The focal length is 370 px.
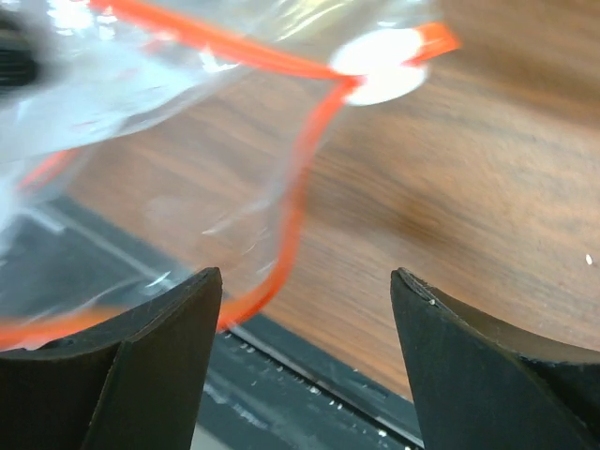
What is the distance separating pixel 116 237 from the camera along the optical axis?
0.37 meters

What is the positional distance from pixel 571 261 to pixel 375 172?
5.67 inches

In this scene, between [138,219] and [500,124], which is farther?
[138,219]

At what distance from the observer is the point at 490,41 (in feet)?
0.78

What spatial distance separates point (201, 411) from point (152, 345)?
32.7 centimetres

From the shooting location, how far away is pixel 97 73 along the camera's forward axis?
1.033ft

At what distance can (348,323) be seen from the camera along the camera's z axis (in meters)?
0.30

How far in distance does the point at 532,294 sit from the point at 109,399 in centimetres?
27.0

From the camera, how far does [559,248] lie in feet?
0.80

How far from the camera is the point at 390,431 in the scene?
0.31 m

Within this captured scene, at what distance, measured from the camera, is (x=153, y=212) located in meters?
0.35

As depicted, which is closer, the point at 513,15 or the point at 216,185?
the point at 513,15

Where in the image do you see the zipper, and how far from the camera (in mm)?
(292, 211), 304 mm

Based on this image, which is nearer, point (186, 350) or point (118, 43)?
point (186, 350)

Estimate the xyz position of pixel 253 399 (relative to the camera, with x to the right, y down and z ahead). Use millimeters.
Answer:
(-51, 159, 344)

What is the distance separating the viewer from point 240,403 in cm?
34.9

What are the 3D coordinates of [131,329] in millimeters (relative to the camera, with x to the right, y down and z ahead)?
(-40, 23, 84)

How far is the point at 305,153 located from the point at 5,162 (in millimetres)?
292
